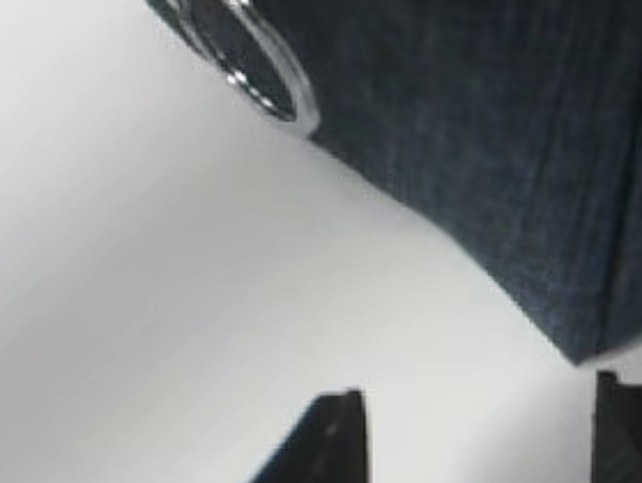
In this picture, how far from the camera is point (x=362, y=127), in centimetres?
16.7
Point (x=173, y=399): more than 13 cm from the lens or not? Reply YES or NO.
YES.
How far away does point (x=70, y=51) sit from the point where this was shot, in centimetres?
24.2
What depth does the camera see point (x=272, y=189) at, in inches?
8.7
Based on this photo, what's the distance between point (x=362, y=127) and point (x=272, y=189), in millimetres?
56
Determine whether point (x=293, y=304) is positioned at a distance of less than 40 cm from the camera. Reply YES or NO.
YES.
